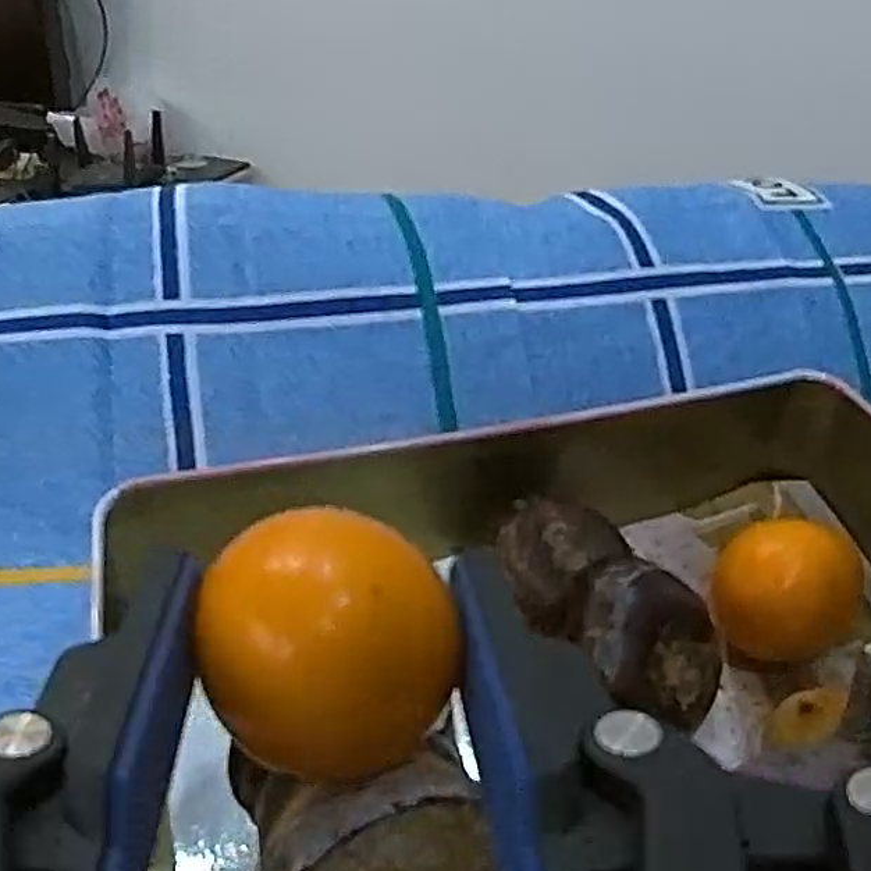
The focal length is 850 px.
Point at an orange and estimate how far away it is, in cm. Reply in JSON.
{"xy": [329, 642], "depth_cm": 9.6}
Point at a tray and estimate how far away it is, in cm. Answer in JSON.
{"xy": [644, 461], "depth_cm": 21.7}
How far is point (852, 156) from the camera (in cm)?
96.2
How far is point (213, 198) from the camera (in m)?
0.280
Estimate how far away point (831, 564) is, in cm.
17.0
